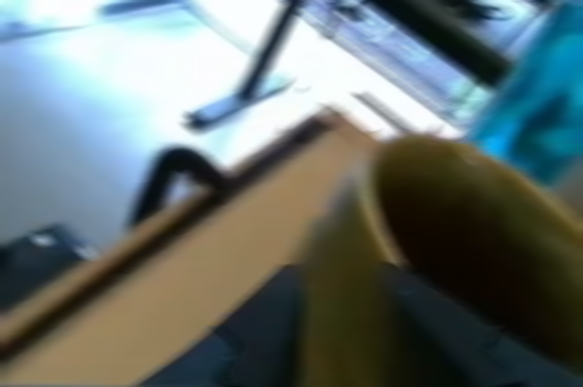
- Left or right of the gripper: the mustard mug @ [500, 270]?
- right
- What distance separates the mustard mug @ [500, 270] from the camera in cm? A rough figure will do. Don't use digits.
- fifteen centimetres
